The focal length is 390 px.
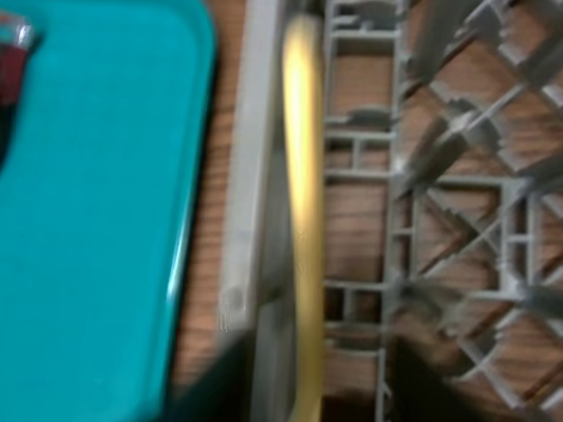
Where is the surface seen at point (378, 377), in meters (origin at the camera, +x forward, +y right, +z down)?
(0.180, 0.046, 0.079)

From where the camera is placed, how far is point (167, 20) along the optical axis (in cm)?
22.9

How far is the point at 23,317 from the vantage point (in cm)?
22.6

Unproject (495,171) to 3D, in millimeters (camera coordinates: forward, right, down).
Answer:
(176, 103, -19)

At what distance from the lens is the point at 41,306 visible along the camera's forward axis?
22.4 centimetres

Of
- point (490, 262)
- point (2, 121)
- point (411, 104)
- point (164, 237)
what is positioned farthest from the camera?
point (2, 121)

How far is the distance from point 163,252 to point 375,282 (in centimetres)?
11.3

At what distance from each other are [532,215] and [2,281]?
0.917 feet

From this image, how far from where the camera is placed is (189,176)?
0.21 metres

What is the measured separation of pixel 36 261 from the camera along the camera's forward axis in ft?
0.75

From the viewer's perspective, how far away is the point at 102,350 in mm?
215

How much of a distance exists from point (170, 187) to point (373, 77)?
12.3 cm

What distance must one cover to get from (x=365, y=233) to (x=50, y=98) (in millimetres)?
199

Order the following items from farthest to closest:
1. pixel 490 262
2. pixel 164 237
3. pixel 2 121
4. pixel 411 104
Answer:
pixel 2 121, pixel 164 237, pixel 411 104, pixel 490 262

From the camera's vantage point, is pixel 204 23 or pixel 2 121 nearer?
pixel 204 23

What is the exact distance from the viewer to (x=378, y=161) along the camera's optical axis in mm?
191

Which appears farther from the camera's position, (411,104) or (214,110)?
(214,110)

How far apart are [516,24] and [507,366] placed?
167 millimetres

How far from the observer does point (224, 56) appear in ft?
0.72

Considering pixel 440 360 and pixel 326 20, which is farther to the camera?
pixel 326 20

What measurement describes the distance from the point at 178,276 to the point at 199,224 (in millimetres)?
29

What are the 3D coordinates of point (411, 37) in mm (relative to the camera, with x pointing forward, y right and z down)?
(193, 67, -89)

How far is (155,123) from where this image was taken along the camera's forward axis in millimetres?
225
